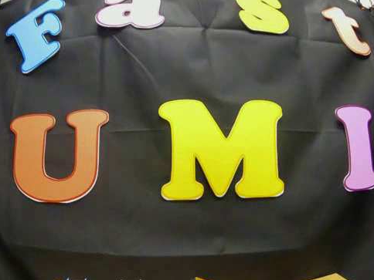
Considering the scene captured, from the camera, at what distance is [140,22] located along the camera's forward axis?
2.188 feet

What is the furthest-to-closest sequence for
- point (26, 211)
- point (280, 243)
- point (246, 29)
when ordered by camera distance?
point (246, 29) → point (280, 243) → point (26, 211)

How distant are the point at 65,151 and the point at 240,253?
55.5cm

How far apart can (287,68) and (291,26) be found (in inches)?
9.11

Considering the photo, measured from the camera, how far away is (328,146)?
654 mm

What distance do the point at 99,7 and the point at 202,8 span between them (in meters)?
0.330

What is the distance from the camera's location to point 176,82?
0.642 meters

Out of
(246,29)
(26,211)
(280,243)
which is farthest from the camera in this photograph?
(246,29)

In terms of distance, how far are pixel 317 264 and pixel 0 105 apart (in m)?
1.118

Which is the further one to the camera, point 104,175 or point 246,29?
point 246,29

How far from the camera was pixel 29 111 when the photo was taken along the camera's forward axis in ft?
1.848

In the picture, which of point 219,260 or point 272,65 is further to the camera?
point 272,65

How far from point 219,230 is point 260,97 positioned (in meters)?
0.421

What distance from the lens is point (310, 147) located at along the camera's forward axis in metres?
0.652

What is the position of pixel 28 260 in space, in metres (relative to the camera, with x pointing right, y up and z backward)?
(-0.429, -0.370, -0.492)

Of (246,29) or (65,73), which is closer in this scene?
(65,73)

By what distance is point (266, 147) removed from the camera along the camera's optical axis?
2.100 feet

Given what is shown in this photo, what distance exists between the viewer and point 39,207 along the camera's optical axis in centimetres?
52.0

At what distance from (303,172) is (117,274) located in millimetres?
606

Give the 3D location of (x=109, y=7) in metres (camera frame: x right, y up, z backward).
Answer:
(-0.214, 0.509, -0.667)

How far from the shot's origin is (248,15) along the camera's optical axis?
28.65 inches

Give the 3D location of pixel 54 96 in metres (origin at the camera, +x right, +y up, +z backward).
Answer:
(-0.346, 0.147, -0.585)

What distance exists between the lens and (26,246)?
1.619ft
